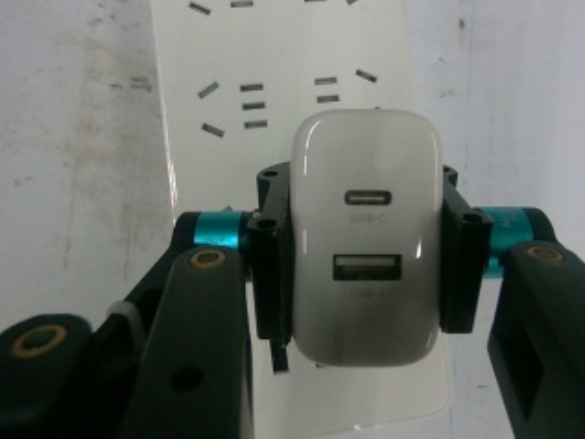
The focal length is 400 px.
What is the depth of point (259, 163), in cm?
13.5
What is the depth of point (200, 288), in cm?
6.8
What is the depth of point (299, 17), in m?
0.138
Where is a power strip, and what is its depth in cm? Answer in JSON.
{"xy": [270, 59], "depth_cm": 13.7}
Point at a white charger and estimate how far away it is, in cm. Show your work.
Location: (366, 157)
Edge pixels: (366, 111), (366, 366)
Size in the image = 366 - 111 = 255 px
Real size ≈ 6.2 cm
Depth = focal length · real size / size in the image = 400 · 6.2 / 255 = 9.7 cm
